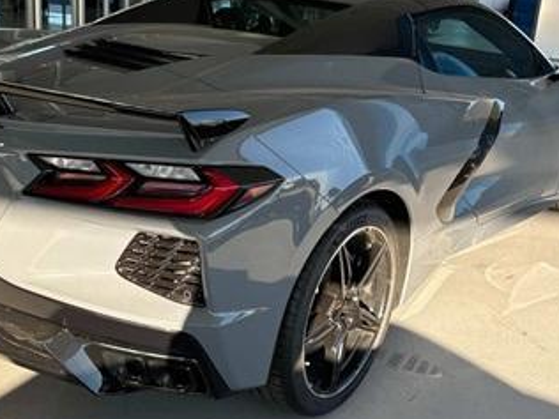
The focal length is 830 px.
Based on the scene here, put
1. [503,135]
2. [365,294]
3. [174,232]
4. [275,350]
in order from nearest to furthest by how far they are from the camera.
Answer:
[174,232], [275,350], [365,294], [503,135]

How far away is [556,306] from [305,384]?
1.61 meters

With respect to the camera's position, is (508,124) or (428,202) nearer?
(428,202)

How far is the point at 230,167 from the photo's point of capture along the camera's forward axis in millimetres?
1983

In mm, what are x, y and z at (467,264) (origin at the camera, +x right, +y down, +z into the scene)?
(888, 258, 3984)

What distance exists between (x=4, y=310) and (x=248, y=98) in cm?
88

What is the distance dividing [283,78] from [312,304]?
2.32 ft

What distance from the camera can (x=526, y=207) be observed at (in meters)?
3.87

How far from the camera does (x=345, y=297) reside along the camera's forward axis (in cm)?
264

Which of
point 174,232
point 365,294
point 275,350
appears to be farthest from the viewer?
point 365,294

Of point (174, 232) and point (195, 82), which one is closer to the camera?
point (174, 232)

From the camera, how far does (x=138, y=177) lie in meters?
1.94

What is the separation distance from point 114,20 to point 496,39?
1.69 m

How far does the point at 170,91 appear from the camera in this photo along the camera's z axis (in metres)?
2.39

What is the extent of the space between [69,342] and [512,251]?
9.04 feet

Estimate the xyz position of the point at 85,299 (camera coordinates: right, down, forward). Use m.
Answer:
(-0.46, 0.22, 1.96)

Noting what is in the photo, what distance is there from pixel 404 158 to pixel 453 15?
112cm

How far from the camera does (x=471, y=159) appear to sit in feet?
10.3

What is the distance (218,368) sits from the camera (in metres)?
2.07

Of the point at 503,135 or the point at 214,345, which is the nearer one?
the point at 214,345

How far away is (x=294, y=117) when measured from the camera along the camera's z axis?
7.37ft

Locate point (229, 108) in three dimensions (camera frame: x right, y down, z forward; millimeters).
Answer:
(-138, -275, 2247)

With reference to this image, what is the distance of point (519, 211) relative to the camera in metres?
3.81
